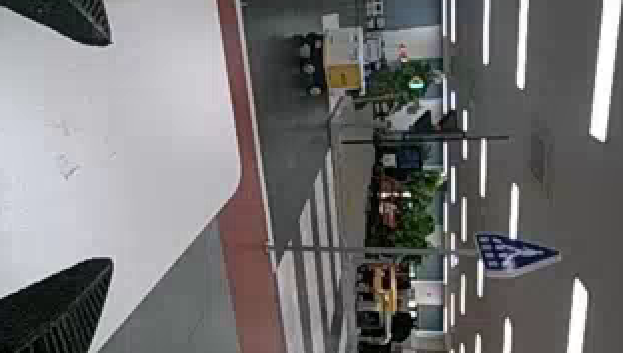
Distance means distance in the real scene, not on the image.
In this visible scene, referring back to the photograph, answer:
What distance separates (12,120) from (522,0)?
6527 mm

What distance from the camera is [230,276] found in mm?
2794

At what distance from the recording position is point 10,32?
25.1cm

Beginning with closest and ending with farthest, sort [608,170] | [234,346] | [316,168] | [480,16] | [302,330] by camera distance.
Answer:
1. [234,346]
2. [608,170]
3. [302,330]
4. [316,168]
5. [480,16]

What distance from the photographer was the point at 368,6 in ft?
45.619

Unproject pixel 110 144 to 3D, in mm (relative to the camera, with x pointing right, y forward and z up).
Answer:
(-164, 343, 26)

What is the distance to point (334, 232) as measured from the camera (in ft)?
21.320

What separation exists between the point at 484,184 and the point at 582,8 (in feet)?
16.562

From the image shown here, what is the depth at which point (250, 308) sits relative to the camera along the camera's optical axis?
3.130 m

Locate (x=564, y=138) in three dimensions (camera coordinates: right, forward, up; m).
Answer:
(2.603, 4.628, 0.399)

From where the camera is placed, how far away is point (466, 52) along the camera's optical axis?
10.241m

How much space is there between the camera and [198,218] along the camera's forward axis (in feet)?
1.625

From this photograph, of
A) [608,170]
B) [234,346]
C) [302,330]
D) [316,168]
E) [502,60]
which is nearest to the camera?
[234,346]

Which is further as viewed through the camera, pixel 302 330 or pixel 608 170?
pixel 302 330

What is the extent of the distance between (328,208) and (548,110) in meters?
2.963

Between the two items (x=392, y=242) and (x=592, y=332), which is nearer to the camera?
(x=592, y=332)

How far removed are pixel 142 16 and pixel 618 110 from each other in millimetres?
3996

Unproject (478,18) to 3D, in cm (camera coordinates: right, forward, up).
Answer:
(338.2, 885.7, 321.9)

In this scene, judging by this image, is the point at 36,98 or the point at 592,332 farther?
the point at 592,332

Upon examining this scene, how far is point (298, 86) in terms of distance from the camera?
15.502 feet

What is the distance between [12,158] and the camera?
0.254 m

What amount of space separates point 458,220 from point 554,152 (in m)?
7.482

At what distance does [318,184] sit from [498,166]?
146.47 inches
